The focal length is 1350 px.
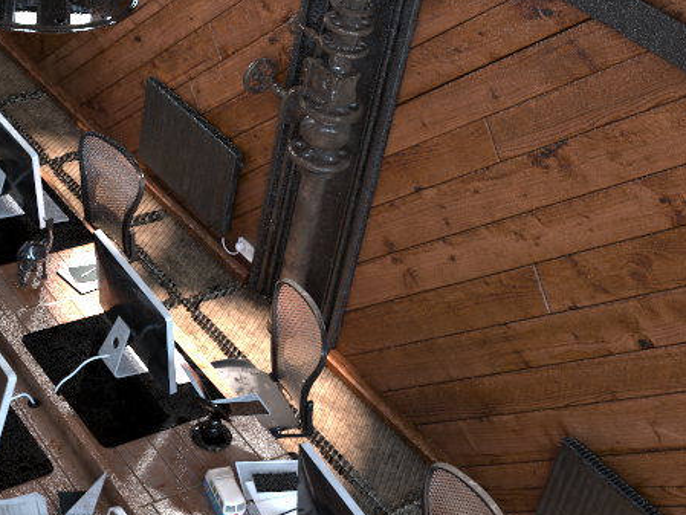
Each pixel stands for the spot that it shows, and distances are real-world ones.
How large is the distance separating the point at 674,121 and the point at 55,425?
2.97 metres

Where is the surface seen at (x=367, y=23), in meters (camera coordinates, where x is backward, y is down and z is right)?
(-6.97, -1.21, 0.13)

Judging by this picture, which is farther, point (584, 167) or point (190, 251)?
point (190, 251)

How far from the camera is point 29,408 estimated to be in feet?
19.9

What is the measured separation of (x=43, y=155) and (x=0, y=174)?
2086 millimetres

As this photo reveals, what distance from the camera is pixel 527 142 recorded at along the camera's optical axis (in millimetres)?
6347

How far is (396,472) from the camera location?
7.31m

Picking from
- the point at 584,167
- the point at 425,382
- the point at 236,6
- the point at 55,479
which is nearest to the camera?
the point at 55,479

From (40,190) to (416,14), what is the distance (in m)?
2.11

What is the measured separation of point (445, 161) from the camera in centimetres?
680

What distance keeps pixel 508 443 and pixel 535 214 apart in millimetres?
1262

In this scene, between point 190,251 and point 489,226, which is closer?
point 489,226

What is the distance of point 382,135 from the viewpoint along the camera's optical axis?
23.2 feet

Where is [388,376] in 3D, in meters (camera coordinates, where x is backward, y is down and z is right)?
(-7.58, 0.66, 0.25)

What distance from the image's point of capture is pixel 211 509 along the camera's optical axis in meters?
5.80

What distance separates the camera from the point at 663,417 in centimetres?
614

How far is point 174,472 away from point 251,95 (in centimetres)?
276

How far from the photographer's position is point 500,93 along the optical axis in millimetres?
6404

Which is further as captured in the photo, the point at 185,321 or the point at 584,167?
the point at 185,321

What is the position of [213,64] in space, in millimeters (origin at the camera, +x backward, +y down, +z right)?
(-8168, -1171, -789)

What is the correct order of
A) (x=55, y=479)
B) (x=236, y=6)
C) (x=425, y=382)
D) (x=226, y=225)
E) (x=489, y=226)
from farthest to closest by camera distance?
(x=226, y=225) → (x=236, y=6) → (x=425, y=382) → (x=489, y=226) → (x=55, y=479)

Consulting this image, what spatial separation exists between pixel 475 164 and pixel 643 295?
1081mm

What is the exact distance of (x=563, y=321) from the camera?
21.2 ft
